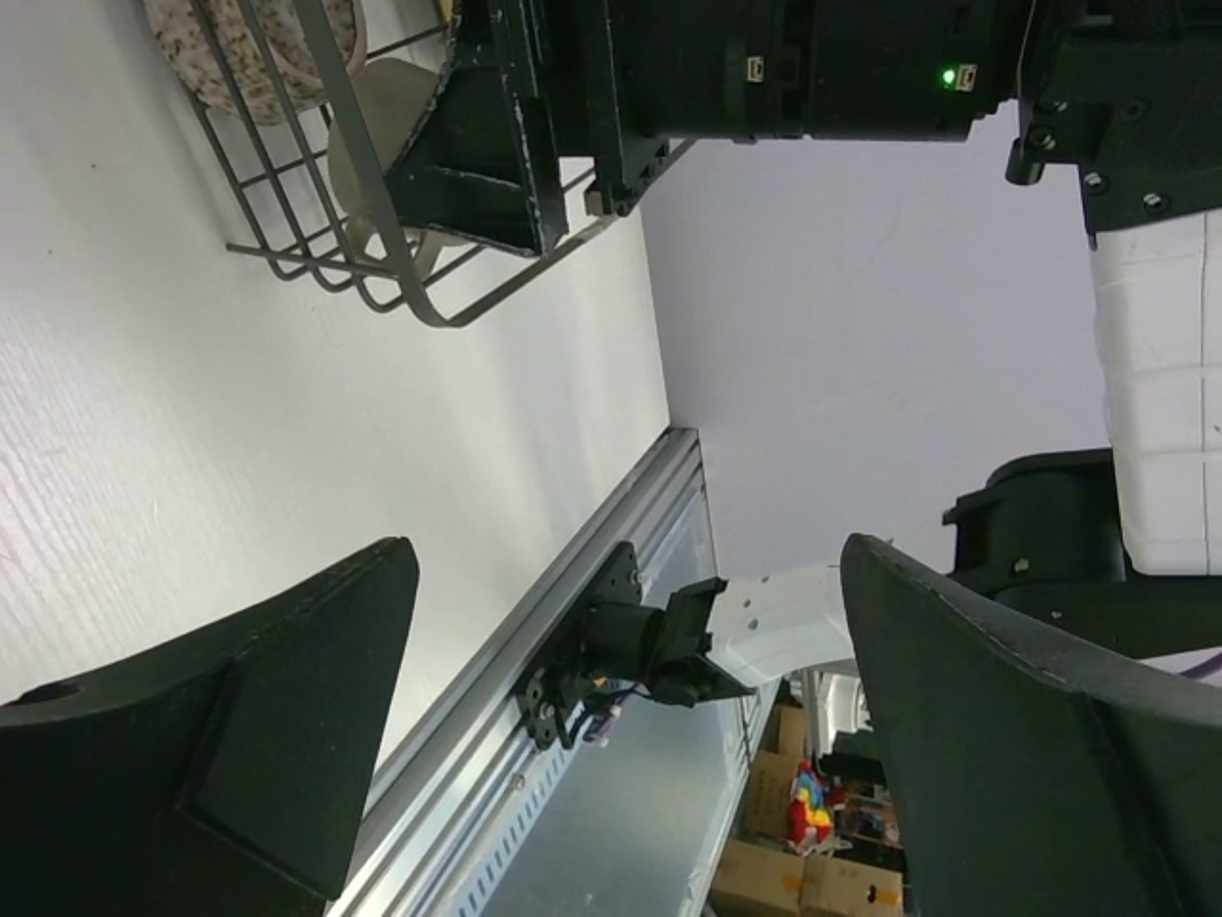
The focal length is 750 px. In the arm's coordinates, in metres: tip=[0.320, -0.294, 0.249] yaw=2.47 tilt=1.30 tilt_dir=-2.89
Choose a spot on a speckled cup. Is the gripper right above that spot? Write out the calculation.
Speckled cup: at (249, 62)
Where the gripper would land: (10, 520)
Error right in the picture ~ 0.042 m
Error up in the picture ~ 0.162 m
Picture right, in the arm's axes = (cos(yaw), sin(yaw)) = (cos(2.47), sin(2.47)) = (-0.783, 0.622)
Picture up, in the arm's axes = (-sin(yaw), cos(yaw)) = (-0.622, -0.783)
Move = error right * picture right + error up * picture up = 0.042 * (-0.783, 0.622) + 0.162 * (-0.622, -0.783) = (-0.134, -0.101) m
New position = tip + move = (0.320, -0.294) + (-0.134, -0.101) = (0.186, -0.395) m
Length of the move = sqrt((-0.134)**2 + (-0.101)**2) = 0.168 m
Lined up (within 0.02 m)? 0.168 >= 0.02, so no
